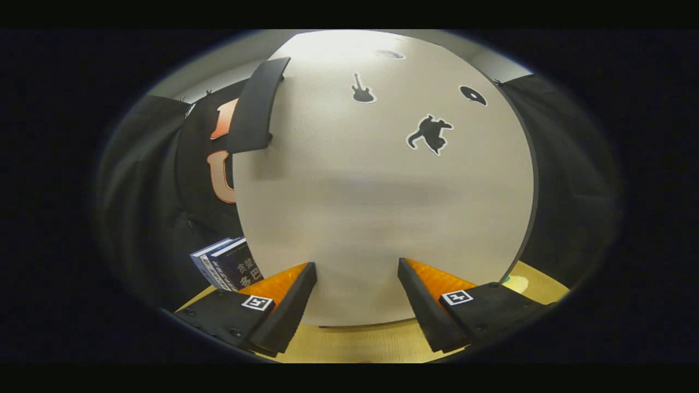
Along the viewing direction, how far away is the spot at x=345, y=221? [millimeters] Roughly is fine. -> 154 mm
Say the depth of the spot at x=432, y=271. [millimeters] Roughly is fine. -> 119 mm
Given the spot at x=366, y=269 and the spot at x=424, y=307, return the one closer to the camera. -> The spot at x=424, y=307
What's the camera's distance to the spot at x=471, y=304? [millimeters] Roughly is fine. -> 61 mm
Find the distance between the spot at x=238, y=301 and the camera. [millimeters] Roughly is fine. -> 67 mm
